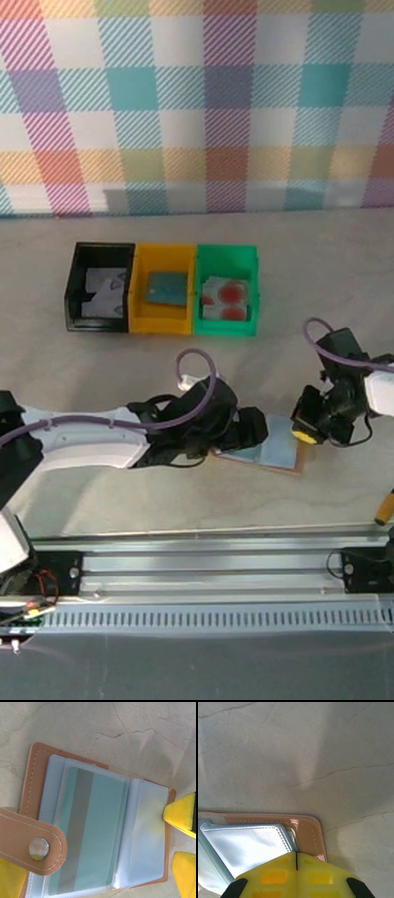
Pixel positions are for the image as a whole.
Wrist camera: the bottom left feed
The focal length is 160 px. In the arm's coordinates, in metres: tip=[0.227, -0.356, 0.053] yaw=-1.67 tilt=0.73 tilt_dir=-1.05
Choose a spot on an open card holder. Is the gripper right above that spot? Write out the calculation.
Open card holder: at (36, 779)
Spot straight below the gripper: (79, 850)
Offset right in the picture ≈ -0.026 m
Offset up in the picture ≈ 0.048 m
Picture right, in the arm's axes = (cos(yaw), sin(yaw)) = (cos(-1.67), sin(-1.67)) = (-0.099, -0.995)
Picture up, in the arm's axes = (-sin(yaw), cos(yaw)) = (0.995, -0.099)
Move = offset right * picture right + offset up * picture up = -0.026 * (-0.099, -0.995) + 0.048 * (0.995, -0.099) = (0.050, 0.021) m
Goal = tip + move = (0.227, -0.356) + (0.050, 0.021) = (0.277, -0.335) m
Length of the move = sqrt(0.050^2 + 0.021^2) = 0.054 m
Lined up (within 0.02 m)? 0.054 >= 0.02, so no
